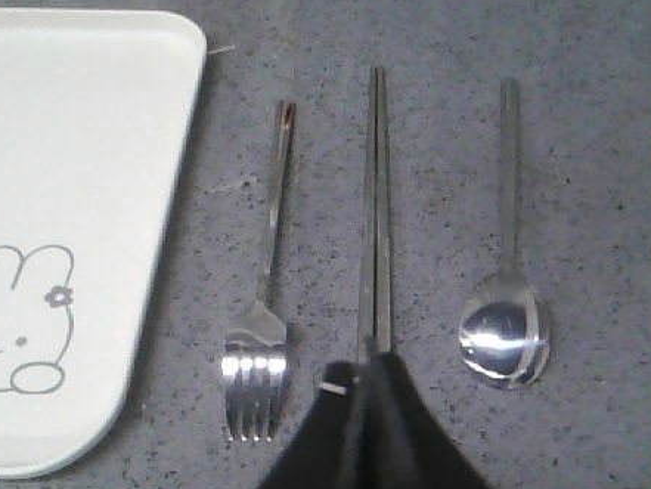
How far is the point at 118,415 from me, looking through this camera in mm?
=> 286 mm.
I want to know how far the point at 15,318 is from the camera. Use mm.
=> Roughly 311 mm.
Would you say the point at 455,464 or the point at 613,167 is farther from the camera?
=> It would be the point at 613,167.
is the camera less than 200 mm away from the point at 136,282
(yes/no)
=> no
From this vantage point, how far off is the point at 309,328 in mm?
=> 305 mm.
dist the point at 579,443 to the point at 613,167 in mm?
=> Looks like 145 mm.
